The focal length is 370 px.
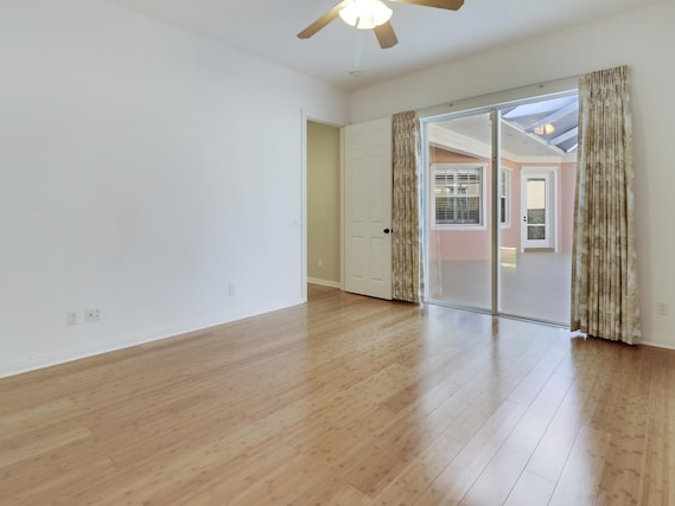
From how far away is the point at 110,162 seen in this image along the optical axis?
10.6ft

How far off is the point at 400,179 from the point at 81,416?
13.8 ft

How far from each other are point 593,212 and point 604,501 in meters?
2.83

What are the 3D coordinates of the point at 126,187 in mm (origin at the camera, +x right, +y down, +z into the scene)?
(-1933, -595, 3349)

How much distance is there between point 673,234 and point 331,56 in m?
3.83

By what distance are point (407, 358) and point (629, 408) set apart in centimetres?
145

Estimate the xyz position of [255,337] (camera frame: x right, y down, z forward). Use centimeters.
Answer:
(-82, 84, 370)

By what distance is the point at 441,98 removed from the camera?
4696 mm

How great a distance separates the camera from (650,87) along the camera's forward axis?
3.43 meters

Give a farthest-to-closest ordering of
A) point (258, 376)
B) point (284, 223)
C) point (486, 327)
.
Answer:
point (284, 223)
point (486, 327)
point (258, 376)

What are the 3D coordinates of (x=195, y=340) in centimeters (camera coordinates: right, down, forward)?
(-139, 86, 360)

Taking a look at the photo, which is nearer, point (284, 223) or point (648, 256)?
point (648, 256)

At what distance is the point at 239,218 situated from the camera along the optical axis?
170 inches

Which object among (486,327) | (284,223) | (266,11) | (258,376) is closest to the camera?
(258,376)

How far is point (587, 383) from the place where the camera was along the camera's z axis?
2.70m

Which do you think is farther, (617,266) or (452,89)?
(452,89)

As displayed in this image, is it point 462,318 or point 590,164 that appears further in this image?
point 462,318

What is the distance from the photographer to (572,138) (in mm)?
3950

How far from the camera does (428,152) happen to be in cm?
507

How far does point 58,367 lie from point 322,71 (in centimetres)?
431

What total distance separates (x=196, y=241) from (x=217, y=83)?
1.74 m

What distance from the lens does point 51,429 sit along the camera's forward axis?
81.7 inches

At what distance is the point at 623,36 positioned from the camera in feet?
11.6
